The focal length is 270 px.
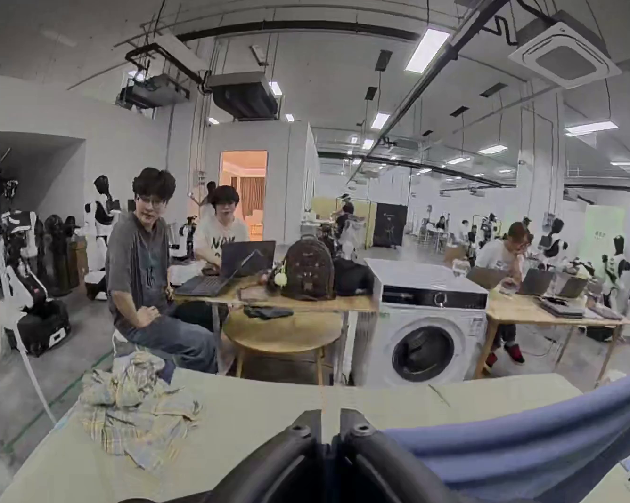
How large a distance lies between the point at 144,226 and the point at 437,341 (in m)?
1.586

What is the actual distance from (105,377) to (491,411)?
1.210 metres

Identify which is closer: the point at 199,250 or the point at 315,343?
the point at 315,343

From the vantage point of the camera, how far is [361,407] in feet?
2.342

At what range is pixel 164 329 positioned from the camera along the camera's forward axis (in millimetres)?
1114

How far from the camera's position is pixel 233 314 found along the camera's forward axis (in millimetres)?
1703

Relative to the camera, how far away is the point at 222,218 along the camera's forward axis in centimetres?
190.3

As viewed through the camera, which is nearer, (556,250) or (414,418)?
(414,418)

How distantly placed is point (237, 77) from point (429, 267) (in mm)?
4561

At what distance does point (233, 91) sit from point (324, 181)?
13.400ft

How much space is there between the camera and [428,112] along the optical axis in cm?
739.6

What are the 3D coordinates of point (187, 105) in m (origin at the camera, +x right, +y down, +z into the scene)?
(-2.674, -3.181, 4.838)

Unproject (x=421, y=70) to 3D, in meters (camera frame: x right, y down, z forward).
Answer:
(1.488, -2.730, 3.217)

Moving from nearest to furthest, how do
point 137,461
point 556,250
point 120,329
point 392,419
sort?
point 137,461 < point 392,419 < point 120,329 < point 556,250

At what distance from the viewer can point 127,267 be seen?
1058mm

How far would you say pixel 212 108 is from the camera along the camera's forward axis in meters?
5.601

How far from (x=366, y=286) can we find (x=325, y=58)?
255.42 inches

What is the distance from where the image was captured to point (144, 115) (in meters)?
4.324

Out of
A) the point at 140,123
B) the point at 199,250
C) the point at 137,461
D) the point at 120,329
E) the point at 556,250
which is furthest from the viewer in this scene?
the point at 140,123

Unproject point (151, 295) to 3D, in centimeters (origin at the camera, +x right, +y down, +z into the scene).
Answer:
(-84.2, 19.5, 120.3)

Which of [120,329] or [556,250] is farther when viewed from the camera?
[556,250]

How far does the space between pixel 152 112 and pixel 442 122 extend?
8.049m

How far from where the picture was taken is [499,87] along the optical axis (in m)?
5.139
